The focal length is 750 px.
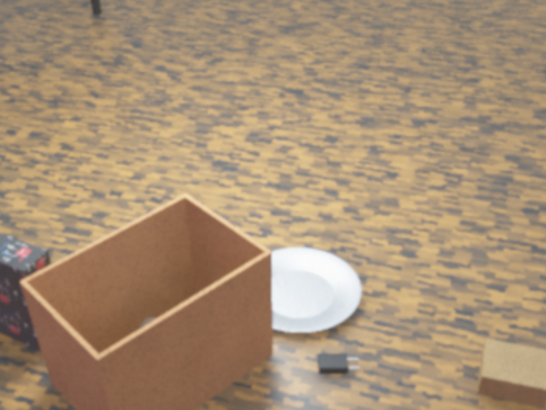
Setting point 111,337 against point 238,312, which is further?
point 111,337

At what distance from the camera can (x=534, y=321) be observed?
49.95 inches

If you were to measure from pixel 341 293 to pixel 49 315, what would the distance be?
20.89 inches

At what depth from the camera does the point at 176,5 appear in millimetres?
2361

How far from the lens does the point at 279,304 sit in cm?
129.8

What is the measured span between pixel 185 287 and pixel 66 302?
0.24 metres

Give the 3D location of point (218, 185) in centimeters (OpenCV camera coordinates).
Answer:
(-11.7, -4.0, 159.2)

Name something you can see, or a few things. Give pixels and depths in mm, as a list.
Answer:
- plate (312,290): 1326 mm
- box (515,373): 1126 mm
- plug (334,363): 1174 mm

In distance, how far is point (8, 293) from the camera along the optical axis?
1.16 meters

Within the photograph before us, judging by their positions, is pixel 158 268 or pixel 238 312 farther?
pixel 158 268

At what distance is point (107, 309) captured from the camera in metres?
1.17

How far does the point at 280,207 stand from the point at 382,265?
10.09 inches

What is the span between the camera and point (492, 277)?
1.36 metres

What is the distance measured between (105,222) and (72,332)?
0.56 metres

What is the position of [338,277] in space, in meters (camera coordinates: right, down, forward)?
(0.116, 0.131, 1.342)

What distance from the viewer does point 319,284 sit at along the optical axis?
1.34m

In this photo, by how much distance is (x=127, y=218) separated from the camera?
1504 mm
